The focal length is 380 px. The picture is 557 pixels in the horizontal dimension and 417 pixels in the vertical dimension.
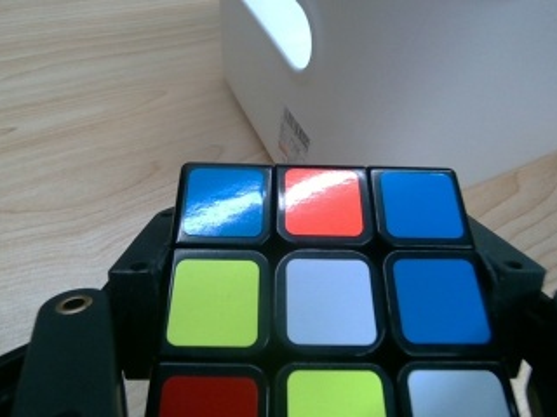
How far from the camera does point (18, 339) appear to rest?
0.17 m

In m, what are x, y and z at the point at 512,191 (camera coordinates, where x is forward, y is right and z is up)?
(0.261, 0.159, 0.011)

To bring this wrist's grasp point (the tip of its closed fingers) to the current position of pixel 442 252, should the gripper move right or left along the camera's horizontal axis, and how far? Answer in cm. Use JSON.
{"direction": "right", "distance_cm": 2.7}

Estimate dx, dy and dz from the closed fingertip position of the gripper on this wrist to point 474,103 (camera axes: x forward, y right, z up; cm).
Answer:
(3.8, 7.2, 5.0)

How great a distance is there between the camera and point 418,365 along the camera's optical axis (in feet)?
0.22

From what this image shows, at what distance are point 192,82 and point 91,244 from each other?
0.462 ft

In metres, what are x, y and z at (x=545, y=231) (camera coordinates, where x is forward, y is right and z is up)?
(0.246, 0.171, -0.015)

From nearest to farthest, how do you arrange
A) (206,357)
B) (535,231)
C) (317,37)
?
(206,357) < (317,37) < (535,231)

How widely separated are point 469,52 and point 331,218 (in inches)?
3.27

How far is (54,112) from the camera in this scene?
244 mm

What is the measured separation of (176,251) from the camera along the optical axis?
0.07 meters

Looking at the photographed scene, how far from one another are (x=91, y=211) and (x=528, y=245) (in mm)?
263

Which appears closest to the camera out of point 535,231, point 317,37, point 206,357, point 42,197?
point 206,357

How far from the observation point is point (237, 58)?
0.23 meters

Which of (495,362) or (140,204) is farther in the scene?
(140,204)

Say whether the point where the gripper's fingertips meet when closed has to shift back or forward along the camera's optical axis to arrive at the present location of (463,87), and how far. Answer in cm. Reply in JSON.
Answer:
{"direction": "forward", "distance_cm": 2.5}

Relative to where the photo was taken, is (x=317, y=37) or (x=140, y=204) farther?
(x=140, y=204)

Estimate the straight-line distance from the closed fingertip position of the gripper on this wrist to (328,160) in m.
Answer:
0.07

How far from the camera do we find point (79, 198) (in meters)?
0.21

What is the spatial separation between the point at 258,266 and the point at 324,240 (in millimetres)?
14

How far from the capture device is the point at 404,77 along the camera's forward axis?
4.94 inches

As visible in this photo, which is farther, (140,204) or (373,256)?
(140,204)

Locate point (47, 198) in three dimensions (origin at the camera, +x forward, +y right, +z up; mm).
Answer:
(210, -131, 5)

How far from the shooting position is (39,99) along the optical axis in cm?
24.8

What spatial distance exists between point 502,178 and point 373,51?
19.3 centimetres

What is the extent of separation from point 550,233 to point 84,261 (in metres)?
0.28

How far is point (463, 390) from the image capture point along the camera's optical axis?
6.4 cm
